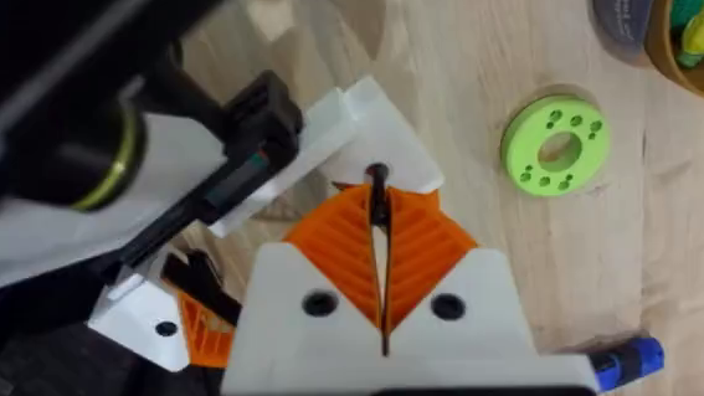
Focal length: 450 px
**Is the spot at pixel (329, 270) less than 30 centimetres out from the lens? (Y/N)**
Y

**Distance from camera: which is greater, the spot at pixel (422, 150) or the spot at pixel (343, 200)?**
The spot at pixel (422, 150)

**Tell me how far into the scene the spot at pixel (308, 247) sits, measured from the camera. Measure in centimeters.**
13.4 centimetres

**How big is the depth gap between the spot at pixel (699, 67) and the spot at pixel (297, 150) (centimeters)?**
10.3 centimetres

